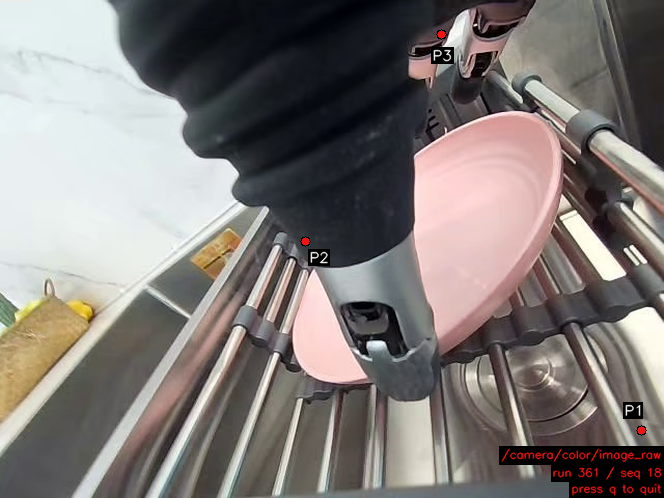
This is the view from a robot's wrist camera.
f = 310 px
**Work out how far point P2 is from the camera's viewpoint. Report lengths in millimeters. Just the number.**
68

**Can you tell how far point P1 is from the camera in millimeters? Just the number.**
168

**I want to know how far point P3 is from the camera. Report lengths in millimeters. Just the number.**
165

